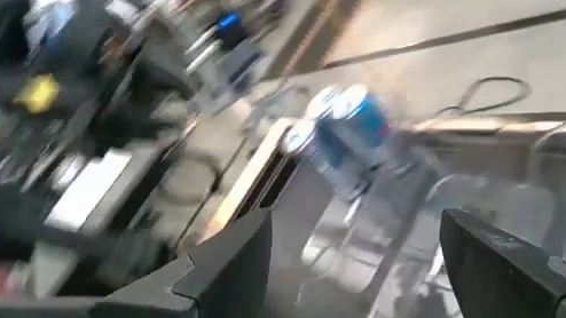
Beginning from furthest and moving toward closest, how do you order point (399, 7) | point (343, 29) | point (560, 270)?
point (343, 29), point (399, 7), point (560, 270)

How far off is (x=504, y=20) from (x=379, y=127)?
175.7cm

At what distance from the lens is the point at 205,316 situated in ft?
0.212

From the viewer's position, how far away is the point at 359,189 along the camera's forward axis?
55.6 centimetres

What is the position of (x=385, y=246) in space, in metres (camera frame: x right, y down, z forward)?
(0.133, 0.114, 0.471)

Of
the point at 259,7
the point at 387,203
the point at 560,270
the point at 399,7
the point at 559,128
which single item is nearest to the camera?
the point at 560,270

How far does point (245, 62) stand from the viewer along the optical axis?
273.2 cm

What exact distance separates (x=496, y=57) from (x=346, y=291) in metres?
1.649

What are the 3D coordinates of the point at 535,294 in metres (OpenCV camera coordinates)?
(0.045, 0.024, 0.062)

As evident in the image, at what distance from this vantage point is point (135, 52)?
1.492 ft

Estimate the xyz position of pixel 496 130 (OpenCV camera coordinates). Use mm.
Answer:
(267, -35, 440)

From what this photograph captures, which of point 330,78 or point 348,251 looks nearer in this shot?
point 348,251

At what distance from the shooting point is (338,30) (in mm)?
3240

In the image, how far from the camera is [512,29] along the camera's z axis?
1703mm

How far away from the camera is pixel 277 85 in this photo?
3448 mm

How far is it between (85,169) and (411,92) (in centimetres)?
158.5

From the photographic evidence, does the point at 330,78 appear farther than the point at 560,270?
Yes

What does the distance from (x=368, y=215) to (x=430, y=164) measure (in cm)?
11.3

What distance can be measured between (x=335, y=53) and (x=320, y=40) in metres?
0.454

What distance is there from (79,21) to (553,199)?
509 mm

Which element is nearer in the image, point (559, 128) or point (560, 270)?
point (560, 270)

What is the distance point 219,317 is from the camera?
0.070 metres

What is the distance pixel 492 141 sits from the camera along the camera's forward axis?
444mm
